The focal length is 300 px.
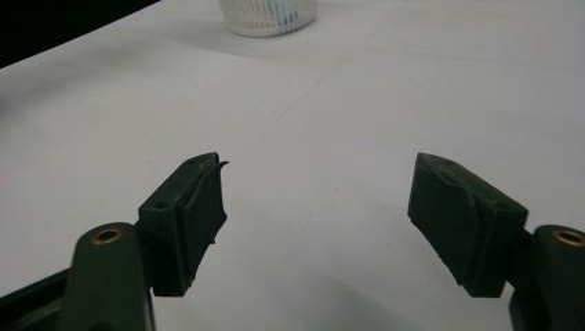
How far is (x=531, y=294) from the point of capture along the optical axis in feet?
0.20

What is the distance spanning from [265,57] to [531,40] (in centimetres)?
24.3

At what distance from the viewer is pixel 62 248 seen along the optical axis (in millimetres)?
176

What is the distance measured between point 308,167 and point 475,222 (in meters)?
0.12

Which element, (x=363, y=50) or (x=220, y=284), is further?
(x=363, y=50)

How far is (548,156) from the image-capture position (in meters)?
0.16

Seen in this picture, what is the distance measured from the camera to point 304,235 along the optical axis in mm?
155

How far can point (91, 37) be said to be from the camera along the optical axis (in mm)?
498

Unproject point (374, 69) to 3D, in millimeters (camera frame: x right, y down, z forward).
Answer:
(73, -85, 265)

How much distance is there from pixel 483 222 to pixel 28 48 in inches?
30.90

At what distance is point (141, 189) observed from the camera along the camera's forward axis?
20.2 cm

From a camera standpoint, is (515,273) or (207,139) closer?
(515,273)

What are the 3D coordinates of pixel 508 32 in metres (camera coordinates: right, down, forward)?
(0.197, -0.121, 0.270)

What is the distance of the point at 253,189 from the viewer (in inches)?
7.26

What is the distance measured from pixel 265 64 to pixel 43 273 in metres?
0.25

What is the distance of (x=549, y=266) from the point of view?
5.7cm

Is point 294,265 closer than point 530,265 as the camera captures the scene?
No

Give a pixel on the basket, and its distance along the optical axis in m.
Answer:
(268, 15), 0.343 m
